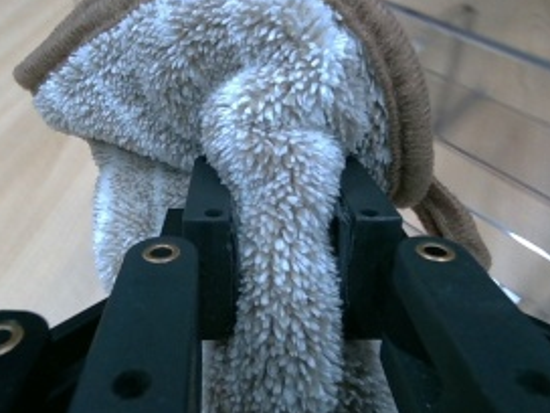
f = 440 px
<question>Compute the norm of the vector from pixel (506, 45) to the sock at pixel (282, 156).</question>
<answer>25.5 cm</answer>
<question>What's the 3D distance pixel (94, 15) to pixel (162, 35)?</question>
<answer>1.9 cm</answer>
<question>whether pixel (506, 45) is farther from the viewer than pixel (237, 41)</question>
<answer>yep</answer>
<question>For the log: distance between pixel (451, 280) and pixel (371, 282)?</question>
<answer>1.7 cm</answer>
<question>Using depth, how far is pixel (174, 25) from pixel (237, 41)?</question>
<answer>1.4 cm</answer>
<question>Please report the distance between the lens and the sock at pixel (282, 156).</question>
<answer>8.9 cm</answer>
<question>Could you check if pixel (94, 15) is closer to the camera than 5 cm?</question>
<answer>nope</answer>
